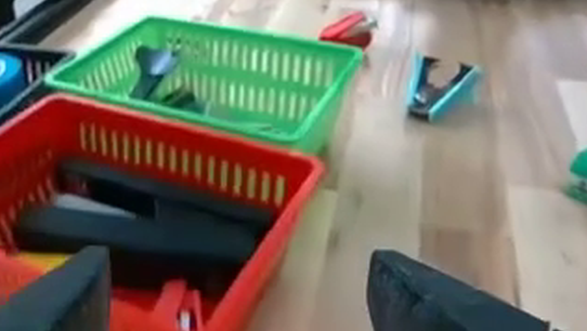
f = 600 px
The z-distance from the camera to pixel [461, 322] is 8.2 cm.
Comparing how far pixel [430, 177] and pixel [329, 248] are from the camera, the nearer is pixel [329, 248].
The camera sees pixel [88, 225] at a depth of 27.6 cm.
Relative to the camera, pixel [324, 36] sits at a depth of 54.2 cm.
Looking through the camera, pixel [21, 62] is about 37.0 cm away.
